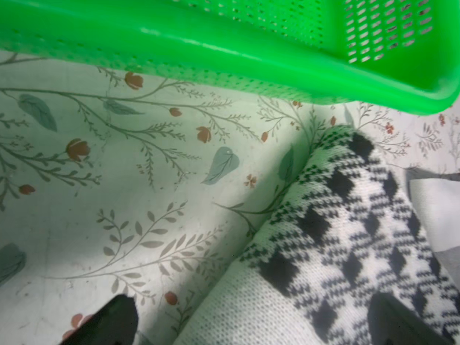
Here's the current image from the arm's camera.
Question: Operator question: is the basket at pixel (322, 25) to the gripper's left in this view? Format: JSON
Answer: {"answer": false}

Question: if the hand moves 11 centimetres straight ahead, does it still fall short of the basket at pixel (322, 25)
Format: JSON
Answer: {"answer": true}

